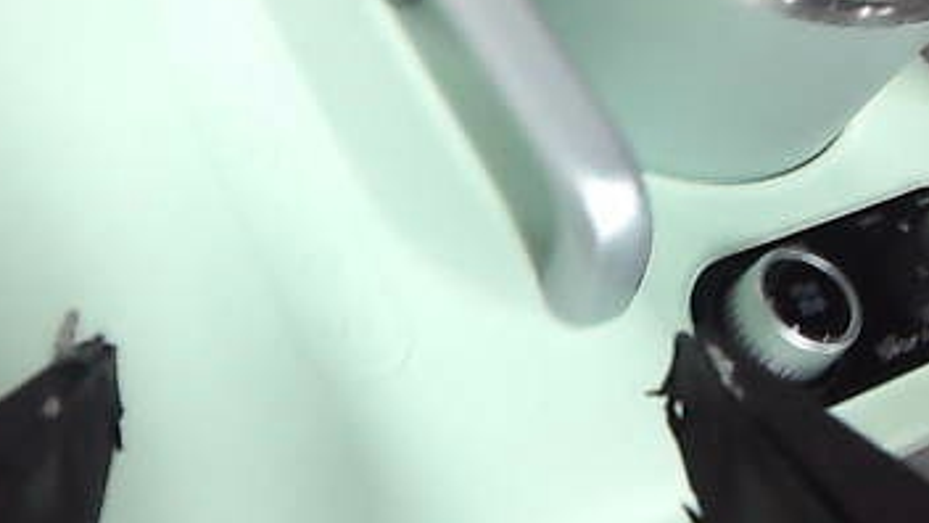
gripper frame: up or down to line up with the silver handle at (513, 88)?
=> down
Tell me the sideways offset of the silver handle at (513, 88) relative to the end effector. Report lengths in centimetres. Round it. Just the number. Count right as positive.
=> 3
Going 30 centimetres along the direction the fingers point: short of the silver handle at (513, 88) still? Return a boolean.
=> False
